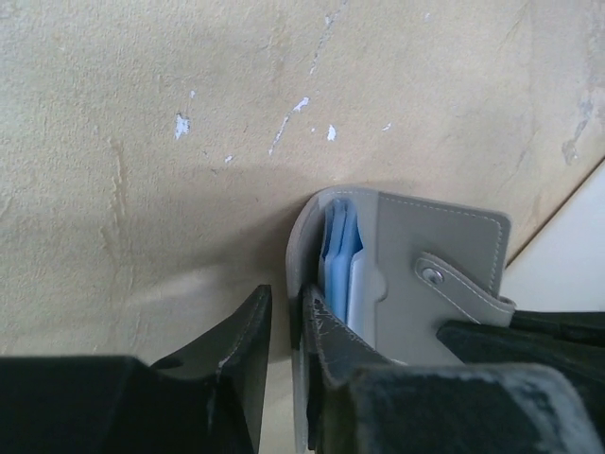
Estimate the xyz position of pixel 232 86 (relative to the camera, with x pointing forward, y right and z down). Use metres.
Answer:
(0.143, -0.029, -0.056)

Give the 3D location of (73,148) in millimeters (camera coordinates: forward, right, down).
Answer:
(120, -77, -27)

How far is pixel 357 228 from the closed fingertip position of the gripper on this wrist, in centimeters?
4.4

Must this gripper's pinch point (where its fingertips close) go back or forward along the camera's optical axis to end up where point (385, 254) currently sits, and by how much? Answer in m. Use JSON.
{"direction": "forward", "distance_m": 0.035}

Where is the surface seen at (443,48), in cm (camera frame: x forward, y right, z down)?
(20.1, 7.5, -10.0)

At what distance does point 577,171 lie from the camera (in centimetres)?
34.9

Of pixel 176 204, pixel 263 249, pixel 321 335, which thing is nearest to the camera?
pixel 321 335

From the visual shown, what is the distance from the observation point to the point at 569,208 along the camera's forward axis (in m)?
0.341

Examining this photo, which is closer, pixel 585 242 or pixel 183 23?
pixel 183 23

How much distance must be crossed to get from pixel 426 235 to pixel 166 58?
127 millimetres

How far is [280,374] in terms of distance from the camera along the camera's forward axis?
0.208 metres

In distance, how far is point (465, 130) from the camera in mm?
234

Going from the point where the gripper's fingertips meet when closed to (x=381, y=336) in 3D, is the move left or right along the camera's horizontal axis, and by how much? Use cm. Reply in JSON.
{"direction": "right", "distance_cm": 4.9}

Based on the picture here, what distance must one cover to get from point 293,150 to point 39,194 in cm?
9.8

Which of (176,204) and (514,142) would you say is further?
(514,142)

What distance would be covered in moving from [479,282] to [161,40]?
0.516 ft

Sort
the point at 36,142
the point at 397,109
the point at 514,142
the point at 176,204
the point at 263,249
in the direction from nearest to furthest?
the point at 36,142 → the point at 176,204 → the point at 263,249 → the point at 397,109 → the point at 514,142

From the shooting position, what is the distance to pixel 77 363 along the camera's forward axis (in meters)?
0.032

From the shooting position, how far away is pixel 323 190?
0.183 metres

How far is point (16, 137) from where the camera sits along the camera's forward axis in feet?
0.365

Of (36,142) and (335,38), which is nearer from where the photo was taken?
(36,142)

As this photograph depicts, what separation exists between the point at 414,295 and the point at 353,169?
2.78 inches

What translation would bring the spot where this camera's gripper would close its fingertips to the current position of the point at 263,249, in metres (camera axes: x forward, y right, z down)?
(0.027, -0.013, -0.016)

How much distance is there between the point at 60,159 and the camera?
11.9 centimetres

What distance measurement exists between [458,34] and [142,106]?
0.175 m

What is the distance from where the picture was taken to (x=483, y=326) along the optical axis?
16.5 cm

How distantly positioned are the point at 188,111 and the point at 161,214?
4.1cm
